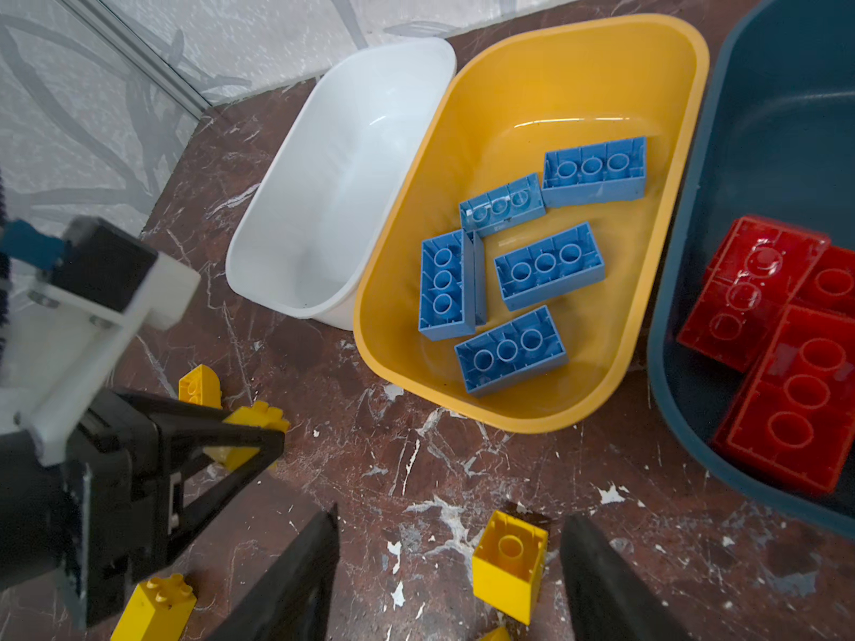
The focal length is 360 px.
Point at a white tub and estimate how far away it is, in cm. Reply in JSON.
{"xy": [305, 236], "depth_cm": 37.2}
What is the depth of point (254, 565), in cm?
27.7
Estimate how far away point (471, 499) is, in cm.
22.8
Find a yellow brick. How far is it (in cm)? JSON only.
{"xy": [508, 555], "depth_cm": 18.9}
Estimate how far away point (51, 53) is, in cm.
52.2
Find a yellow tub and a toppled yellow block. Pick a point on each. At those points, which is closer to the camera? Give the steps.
Yellow tub: at (587, 83), depth: about 26.0 cm
Toppled yellow block: at (199, 385), depth: about 34.5 cm
Compare the depths: 26.0 < 34.5
Closer to the camera: yellow tub
